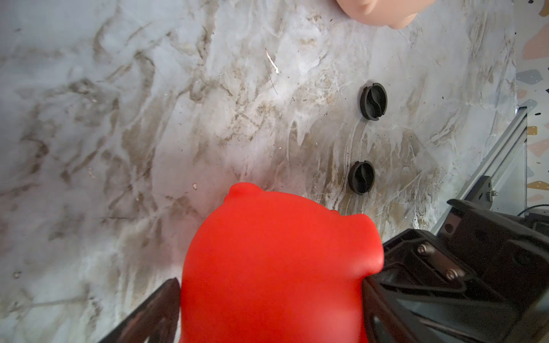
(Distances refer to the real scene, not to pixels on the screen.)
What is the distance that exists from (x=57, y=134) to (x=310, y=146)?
174 mm

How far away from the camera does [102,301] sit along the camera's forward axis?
12.6 cm

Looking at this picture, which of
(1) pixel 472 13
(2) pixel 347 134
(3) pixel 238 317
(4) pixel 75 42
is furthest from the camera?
(1) pixel 472 13

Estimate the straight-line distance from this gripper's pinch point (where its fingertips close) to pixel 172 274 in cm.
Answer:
8.9

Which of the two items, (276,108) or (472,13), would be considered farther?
(472,13)

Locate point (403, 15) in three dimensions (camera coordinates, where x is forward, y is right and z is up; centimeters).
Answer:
(14.1, 9.6, 11.1)

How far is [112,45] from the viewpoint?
4.43 inches

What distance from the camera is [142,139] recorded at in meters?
0.125

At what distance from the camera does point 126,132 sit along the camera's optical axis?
0.395 ft

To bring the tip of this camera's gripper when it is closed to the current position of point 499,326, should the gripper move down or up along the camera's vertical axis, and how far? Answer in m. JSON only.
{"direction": "down", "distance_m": 0.017}

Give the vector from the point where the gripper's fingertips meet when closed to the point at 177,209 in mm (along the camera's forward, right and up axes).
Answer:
(44, -67, 29)

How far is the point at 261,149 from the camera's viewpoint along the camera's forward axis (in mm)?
161

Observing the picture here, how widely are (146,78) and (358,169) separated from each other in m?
0.201

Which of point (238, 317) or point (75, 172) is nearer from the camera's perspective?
point (238, 317)

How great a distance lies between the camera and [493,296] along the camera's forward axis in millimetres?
99

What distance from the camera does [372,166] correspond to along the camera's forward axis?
0.706ft

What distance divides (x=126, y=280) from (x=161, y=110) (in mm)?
110

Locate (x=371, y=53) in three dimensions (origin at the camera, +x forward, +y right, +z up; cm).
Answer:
(20.2, 10.4, 12.2)

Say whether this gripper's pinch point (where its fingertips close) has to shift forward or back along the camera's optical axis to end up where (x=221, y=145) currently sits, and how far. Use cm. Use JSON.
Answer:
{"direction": "forward", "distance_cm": 5.2}

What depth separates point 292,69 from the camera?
6.49 inches

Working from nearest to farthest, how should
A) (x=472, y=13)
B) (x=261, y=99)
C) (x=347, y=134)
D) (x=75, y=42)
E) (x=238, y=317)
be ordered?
1. (x=238, y=317)
2. (x=75, y=42)
3. (x=261, y=99)
4. (x=347, y=134)
5. (x=472, y=13)

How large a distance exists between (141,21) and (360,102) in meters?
0.194

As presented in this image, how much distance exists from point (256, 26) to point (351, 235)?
15.3cm

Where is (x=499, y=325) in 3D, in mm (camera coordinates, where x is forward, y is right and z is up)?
(94, 112, -67)

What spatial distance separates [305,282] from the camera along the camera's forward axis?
0.258 feet

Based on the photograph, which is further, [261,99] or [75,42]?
[261,99]

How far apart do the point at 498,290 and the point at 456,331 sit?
0.099 feet
